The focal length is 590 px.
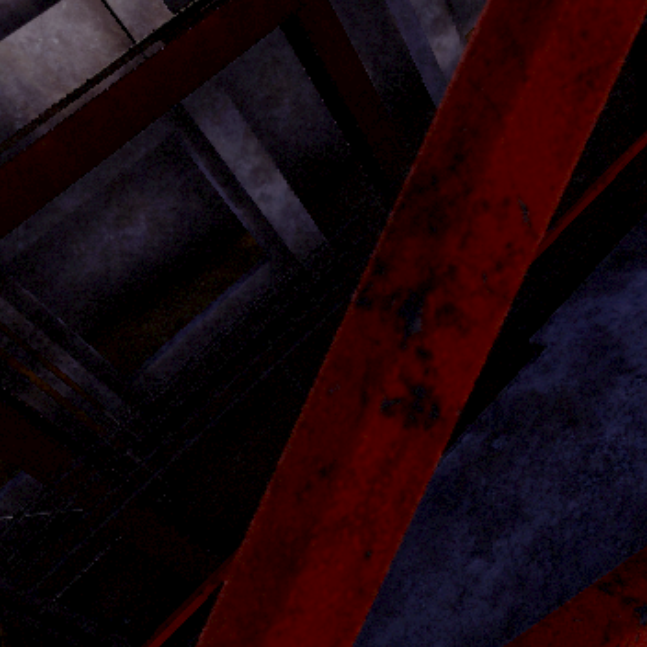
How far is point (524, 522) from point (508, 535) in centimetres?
7

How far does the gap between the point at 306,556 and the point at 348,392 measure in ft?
0.40

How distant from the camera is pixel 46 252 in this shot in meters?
12.1

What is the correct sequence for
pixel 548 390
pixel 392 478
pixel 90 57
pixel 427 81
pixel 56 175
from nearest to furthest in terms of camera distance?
pixel 392 478, pixel 548 390, pixel 56 175, pixel 90 57, pixel 427 81

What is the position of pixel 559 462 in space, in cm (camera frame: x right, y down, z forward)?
(88, 52, 205)

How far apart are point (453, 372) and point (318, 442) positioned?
4.6 inches

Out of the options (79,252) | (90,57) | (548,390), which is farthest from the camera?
(79,252)

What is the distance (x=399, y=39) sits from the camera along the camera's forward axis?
14457 mm

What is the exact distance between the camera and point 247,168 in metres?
9.18

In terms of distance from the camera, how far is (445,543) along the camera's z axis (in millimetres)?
2082

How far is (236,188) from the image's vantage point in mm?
9326

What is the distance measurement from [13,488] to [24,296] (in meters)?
2.72

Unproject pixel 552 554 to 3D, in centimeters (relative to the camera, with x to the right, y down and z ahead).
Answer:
(76, 77, 180)

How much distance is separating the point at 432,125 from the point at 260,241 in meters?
9.38

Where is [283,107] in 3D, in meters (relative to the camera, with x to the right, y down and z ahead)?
(-0.75, -4.56, 13.56)

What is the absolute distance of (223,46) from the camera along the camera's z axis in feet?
16.1

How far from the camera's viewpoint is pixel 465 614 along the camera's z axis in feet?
5.98

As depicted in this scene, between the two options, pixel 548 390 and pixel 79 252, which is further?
pixel 79 252

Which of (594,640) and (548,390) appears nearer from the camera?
(594,640)

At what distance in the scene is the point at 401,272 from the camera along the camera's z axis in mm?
444

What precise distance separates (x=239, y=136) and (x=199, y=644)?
9.09 metres

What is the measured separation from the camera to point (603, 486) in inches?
73.9

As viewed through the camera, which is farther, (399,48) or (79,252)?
(399,48)
